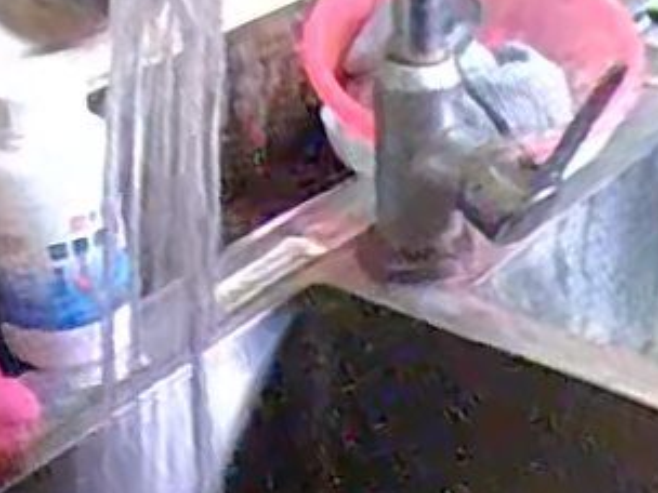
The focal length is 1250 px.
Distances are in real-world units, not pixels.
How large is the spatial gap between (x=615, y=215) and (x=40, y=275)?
336 millimetres

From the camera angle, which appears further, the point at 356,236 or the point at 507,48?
the point at 507,48

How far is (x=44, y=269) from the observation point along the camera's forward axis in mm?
504

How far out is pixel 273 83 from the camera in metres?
0.662

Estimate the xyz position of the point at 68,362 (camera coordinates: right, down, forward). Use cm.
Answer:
(-11.2, 5.0, 53.1)

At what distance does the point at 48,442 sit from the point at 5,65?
173 millimetres

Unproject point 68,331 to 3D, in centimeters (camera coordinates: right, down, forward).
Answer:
(-11.0, 3.6, 52.3)

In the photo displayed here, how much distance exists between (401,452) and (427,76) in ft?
0.544

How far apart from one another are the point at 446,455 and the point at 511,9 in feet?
0.933

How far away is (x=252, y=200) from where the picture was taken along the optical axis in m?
0.682

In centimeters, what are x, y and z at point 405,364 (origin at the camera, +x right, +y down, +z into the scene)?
(3.3, 5.1, 54.8)

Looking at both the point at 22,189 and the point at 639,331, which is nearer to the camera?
the point at 22,189

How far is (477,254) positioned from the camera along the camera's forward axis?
23.41 inches

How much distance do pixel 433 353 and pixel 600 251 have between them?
19.1 centimetres

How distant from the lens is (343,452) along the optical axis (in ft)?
1.818

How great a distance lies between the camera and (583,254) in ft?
2.232

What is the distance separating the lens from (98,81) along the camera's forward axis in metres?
0.594

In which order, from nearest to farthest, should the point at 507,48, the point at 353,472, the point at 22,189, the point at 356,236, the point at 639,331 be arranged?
1. the point at 22,189
2. the point at 353,472
3. the point at 356,236
4. the point at 507,48
5. the point at 639,331

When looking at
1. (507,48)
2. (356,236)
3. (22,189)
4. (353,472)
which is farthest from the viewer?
(507,48)

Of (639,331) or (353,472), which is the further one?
(639,331)

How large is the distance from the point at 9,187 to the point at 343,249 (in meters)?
0.188

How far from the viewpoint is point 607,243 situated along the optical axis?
709mm

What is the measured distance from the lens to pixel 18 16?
527 mm
